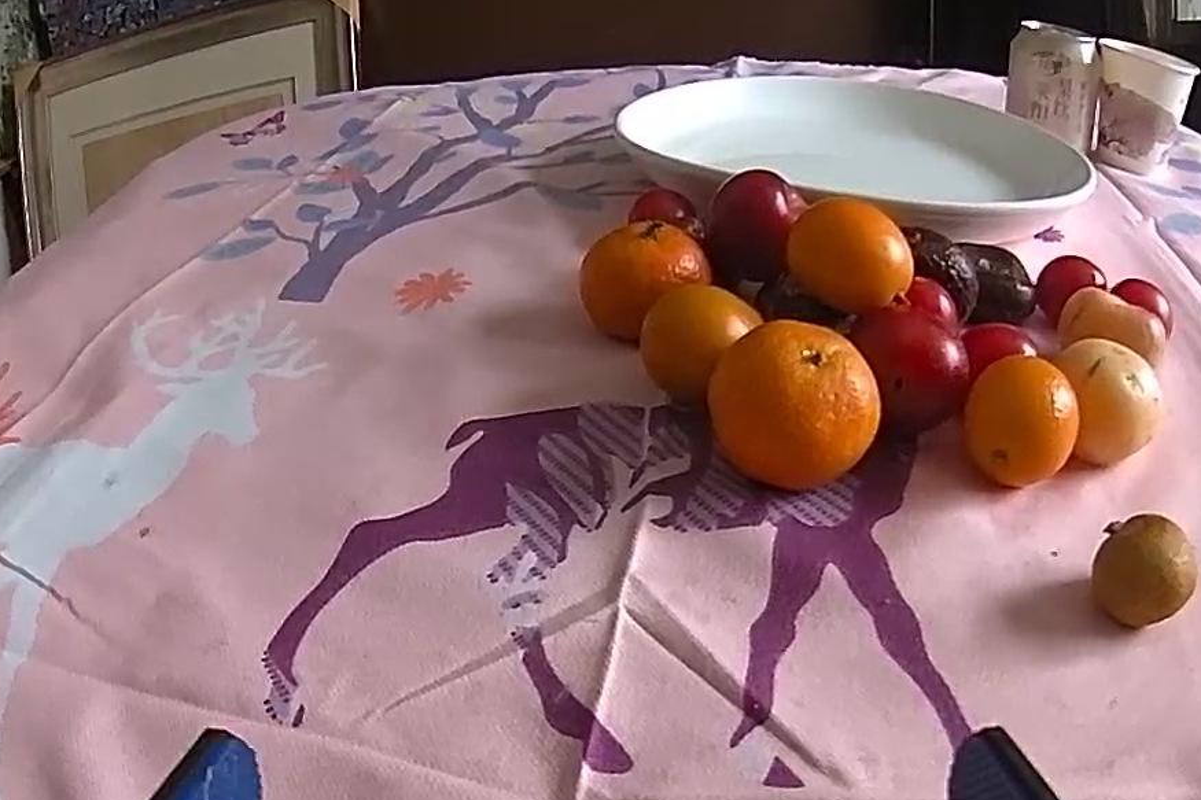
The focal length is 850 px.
Q: Please identify which of the white plate seen at <976, 173> and the large orange seen at <794, 402> is nearest the camera.
A: the large orange
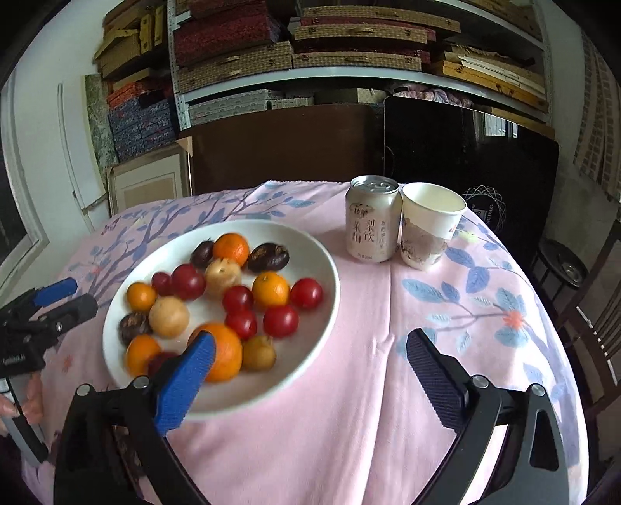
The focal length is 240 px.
Q: Please identify which of the small orange seen at <143, 348> and the white paper cup seen at <427, 239> is nearest the camera.
A: the small orange
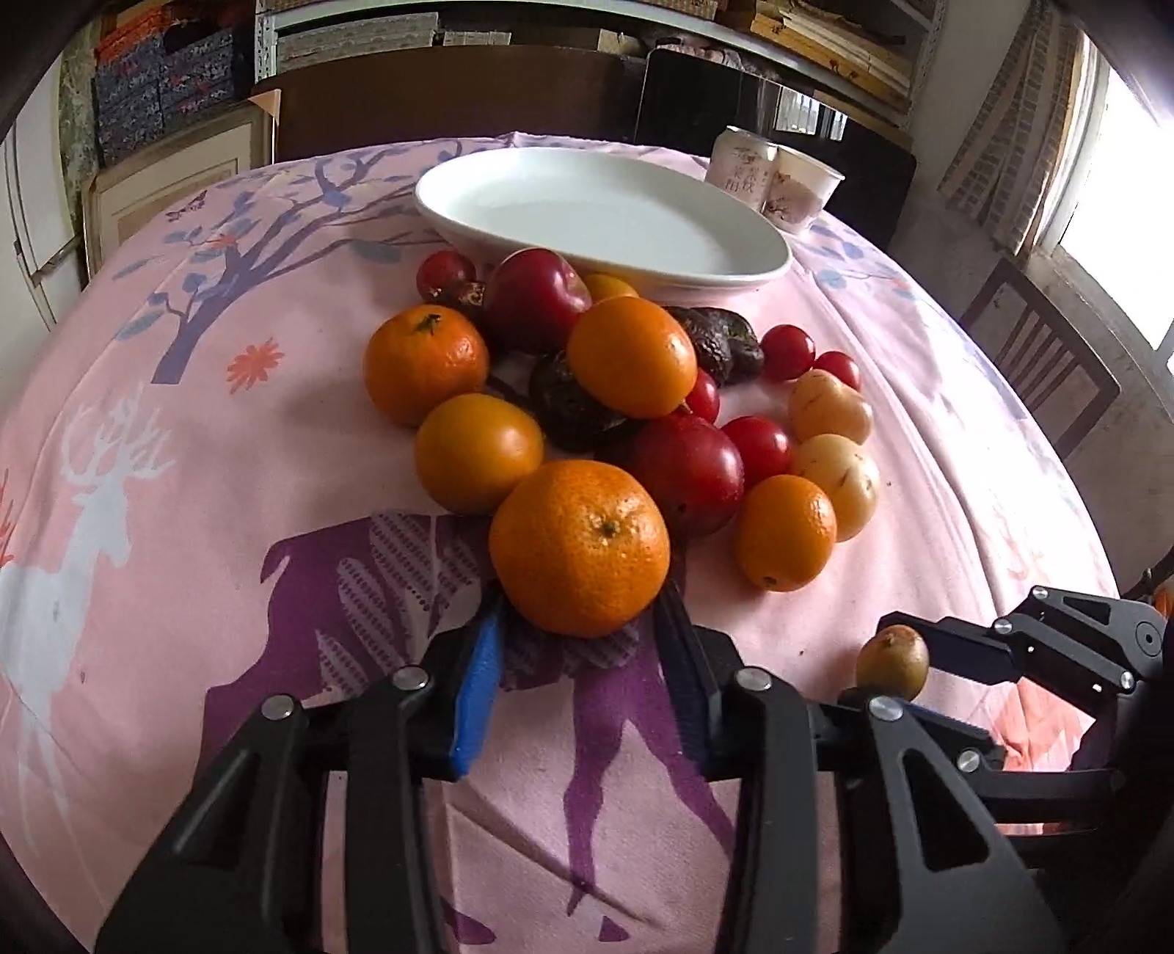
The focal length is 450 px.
Q: Please identify which of the large orange seen at <577, 538> and the white plate seen at <654, 227> is nearest the camera.
A: the large orange
